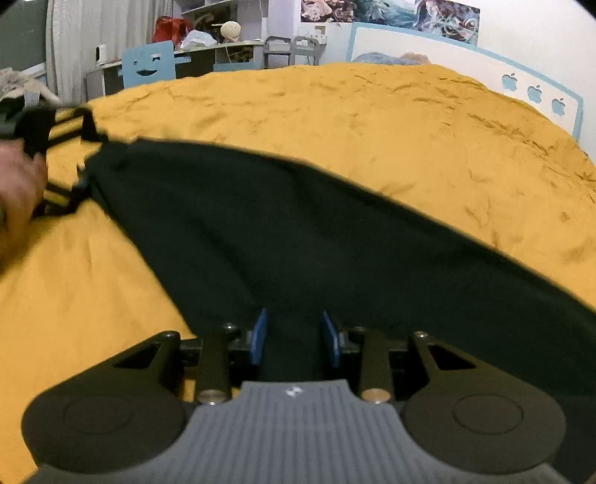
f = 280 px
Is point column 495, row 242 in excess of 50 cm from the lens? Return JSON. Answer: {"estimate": false}
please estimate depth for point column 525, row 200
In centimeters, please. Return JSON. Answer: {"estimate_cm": 30.4}
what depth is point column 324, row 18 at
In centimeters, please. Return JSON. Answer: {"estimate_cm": 147.5}
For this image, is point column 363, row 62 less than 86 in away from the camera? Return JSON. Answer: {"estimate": true}
